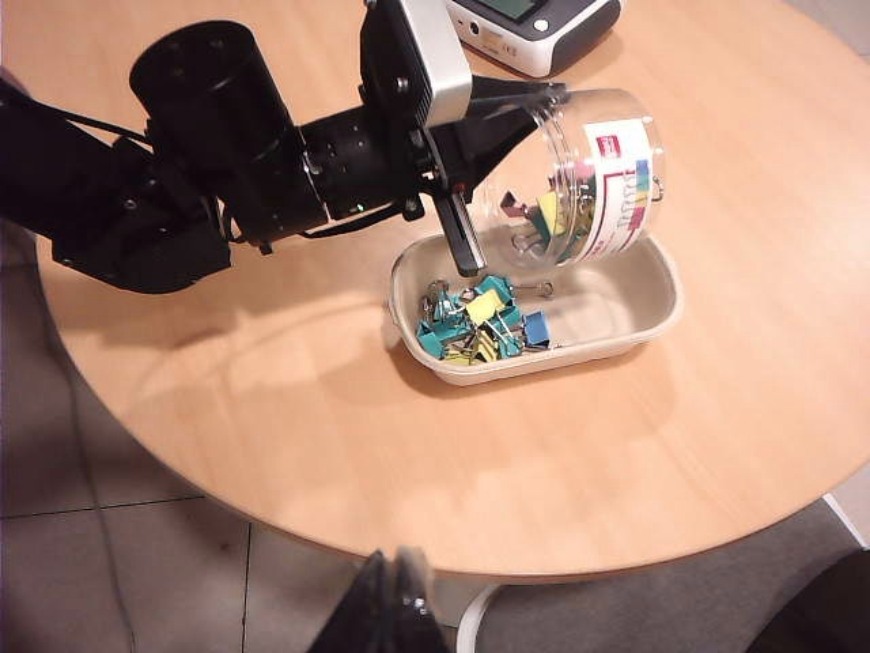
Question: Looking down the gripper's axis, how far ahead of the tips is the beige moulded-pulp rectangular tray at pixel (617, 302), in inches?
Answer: 13.4 inches

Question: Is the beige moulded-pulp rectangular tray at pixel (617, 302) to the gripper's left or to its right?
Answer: right

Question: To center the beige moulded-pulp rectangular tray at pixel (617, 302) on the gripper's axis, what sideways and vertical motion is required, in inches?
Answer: right 5.2 inches and down 5.7 inches

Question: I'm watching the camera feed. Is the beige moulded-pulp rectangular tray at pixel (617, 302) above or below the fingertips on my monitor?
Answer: above

